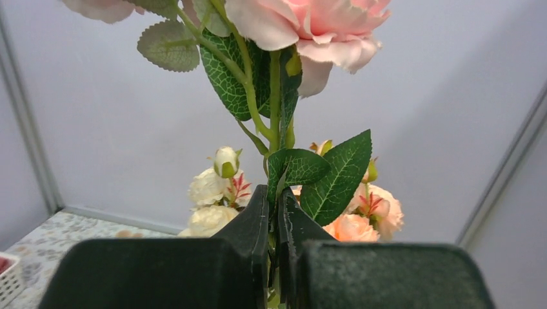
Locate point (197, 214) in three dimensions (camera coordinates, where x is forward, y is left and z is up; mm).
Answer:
(307, 87, -63)

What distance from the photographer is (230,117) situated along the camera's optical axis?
0.664 meters

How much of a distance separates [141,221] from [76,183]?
227mm

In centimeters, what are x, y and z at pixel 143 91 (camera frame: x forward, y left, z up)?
(66.6, 31.8, 16.0)

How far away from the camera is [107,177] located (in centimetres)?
80.5

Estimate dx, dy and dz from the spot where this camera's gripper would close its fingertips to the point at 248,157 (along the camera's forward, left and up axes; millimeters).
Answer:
(555, 70, 19)

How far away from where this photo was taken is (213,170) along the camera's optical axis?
32.5cm

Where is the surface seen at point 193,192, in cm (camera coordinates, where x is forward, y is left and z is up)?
(31.8, 9.5, -3.9)

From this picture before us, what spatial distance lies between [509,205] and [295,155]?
0.708 meters

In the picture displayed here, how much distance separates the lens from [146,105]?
2.233ft

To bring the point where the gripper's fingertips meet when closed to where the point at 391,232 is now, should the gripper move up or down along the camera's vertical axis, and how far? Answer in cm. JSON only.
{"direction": "down", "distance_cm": 6.5}

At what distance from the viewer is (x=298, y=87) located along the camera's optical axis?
0.102 m

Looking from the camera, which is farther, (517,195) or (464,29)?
(517,195)

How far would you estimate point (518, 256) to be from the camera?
0.566 meters

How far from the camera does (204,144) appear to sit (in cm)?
70.5

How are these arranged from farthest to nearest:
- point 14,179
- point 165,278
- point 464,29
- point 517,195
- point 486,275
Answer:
1. point 14,179
2. point 486,275
3. point 517,195
4. point 464,29
5. point 165,278

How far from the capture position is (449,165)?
64.6 cm

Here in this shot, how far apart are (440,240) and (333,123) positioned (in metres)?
0.447

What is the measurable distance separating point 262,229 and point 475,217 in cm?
78.5

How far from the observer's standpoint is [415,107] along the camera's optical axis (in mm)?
602

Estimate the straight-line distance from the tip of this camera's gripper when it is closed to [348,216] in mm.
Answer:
179

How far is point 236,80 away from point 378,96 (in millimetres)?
562

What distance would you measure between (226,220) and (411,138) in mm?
507

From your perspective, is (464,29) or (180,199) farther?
(180,199)

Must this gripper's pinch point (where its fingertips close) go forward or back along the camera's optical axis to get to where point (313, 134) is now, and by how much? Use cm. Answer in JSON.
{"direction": "forward", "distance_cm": 51.3}

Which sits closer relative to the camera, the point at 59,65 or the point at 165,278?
the point at 165,278

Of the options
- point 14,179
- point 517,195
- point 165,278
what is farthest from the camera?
point 14,179
